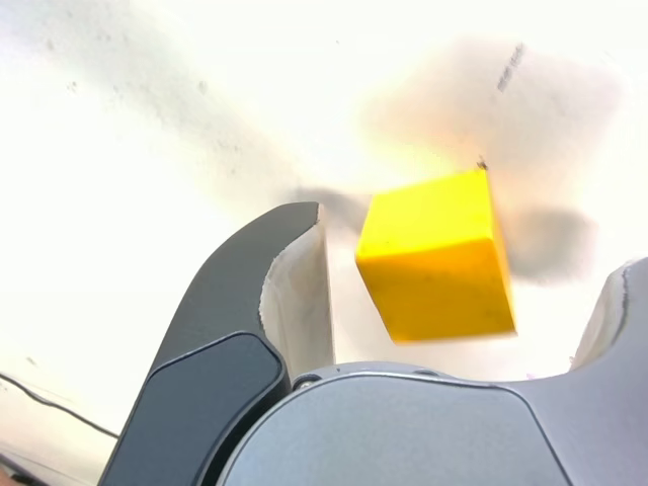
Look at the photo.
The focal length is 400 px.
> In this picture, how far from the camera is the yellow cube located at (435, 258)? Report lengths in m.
roughly 0.113 m
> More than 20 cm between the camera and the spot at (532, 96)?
nope
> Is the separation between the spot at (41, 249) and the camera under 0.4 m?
yep
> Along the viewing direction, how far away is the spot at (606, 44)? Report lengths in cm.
roughly 10.6 cm
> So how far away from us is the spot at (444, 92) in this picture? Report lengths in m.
roughly 0.124 m
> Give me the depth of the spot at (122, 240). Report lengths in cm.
roughly 21.2 cm
